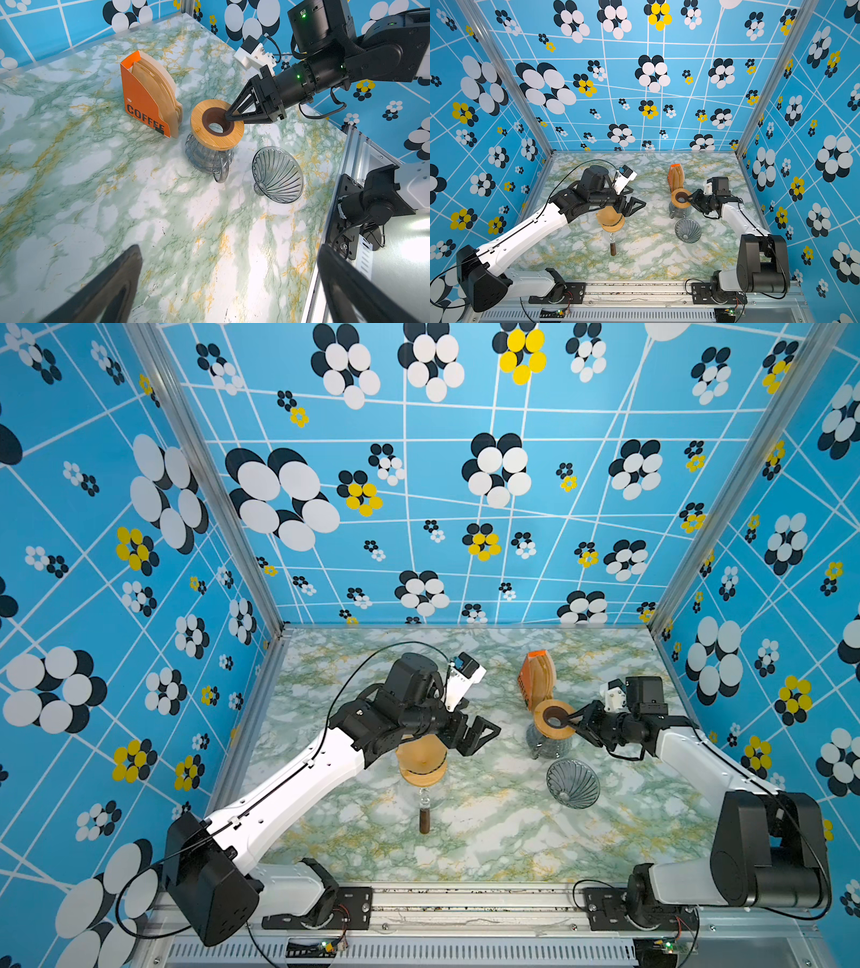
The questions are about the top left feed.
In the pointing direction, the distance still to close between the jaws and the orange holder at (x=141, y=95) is 29 centimeters.
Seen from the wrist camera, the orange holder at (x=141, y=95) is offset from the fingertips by 16 centimeters left.
